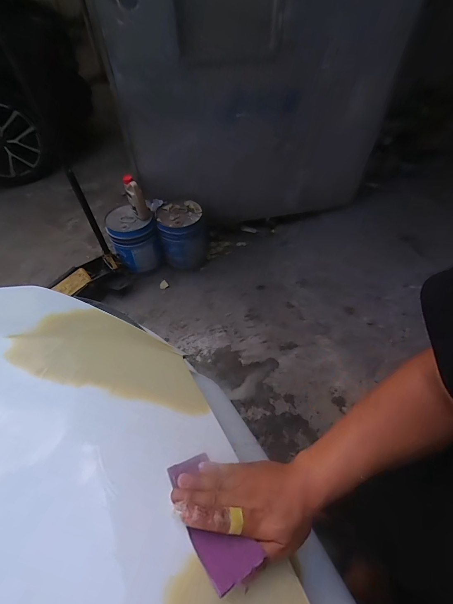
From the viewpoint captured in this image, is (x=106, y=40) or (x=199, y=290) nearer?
(x=106, y=40)

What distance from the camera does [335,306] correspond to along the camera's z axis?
1621mm

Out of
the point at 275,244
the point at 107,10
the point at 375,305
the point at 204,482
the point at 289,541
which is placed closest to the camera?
the point at 289,541

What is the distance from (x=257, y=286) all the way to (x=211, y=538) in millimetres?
1525

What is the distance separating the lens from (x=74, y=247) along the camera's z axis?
2.070 metres

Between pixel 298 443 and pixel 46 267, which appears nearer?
pixel 298 443

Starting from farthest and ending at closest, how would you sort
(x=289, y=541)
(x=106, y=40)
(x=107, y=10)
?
(x=106, y=40), (x=107, y=10), (x=289, y=541)

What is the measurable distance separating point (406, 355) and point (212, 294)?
1072 mm

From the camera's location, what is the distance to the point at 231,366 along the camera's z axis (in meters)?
1.448

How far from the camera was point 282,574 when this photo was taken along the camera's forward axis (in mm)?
322

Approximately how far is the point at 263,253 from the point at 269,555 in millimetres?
1818

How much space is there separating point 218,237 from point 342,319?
3.259 feet

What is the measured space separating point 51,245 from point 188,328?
140.7 cm

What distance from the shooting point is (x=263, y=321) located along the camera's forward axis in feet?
5.431

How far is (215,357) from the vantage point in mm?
1461

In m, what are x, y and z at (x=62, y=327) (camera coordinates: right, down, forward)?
(-0.291, 0.046, 0.506)

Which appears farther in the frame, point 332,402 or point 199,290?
point 199,290

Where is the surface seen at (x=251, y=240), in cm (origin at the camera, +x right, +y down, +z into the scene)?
(18.0, -44.3, 206.0)

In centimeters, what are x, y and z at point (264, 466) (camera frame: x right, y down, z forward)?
(4.9, 21.2, 36.8)

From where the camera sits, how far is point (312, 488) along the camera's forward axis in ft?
1.093

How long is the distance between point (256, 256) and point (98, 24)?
1.379m

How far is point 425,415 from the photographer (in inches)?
12.89

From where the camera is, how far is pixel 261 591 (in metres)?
0.307
